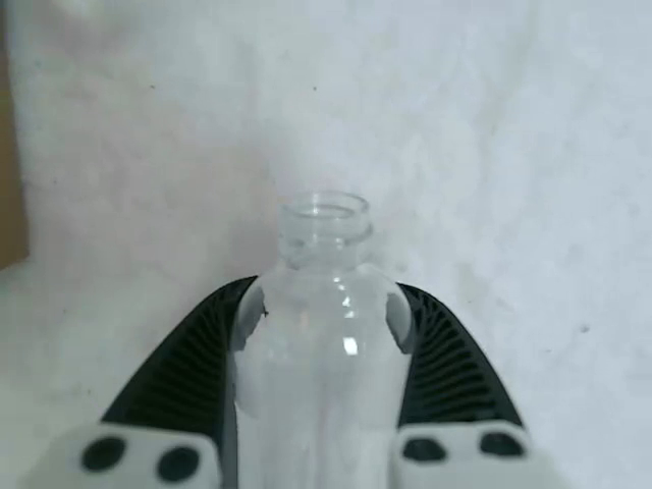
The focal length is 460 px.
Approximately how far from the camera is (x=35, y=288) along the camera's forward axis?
143mm

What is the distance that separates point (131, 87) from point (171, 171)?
0.086ft

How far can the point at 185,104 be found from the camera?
13.6 cm

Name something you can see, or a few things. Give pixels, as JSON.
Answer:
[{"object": "topless bottle", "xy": [317, 357]}]

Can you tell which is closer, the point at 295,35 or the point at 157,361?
the point at 157,361

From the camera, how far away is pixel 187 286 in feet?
0.476

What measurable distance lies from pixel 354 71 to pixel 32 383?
142 millimetres

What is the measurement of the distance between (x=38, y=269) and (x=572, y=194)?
16.9 centimetres

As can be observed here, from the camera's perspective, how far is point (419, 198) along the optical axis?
14.5 centimetres

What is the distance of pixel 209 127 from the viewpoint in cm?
13.8

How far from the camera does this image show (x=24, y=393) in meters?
0.148

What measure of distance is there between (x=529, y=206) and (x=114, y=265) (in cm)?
13.2

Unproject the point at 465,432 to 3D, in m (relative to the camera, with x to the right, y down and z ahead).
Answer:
(0.023, 0.033, 0.080)

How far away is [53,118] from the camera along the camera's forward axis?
134 mm

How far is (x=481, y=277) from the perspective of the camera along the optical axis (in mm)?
151

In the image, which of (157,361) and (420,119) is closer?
(157,361)

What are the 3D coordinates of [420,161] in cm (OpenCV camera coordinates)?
(2.7, -2.6, 14.3)
